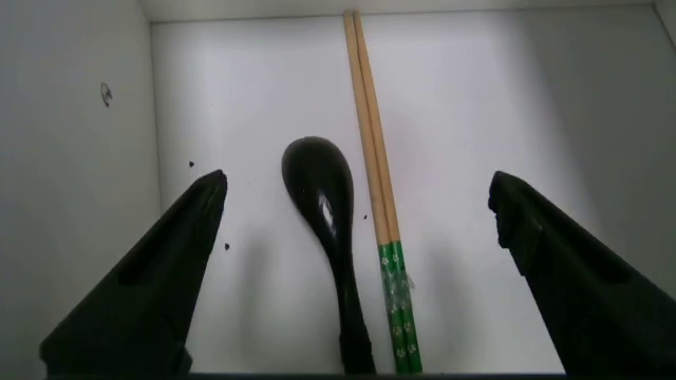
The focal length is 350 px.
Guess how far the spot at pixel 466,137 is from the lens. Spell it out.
nine inches

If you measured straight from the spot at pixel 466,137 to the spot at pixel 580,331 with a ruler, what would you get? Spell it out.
six inches

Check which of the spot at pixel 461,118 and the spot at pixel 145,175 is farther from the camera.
the spot at pixel 461,118

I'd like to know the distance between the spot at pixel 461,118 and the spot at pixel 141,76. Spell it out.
eight inches

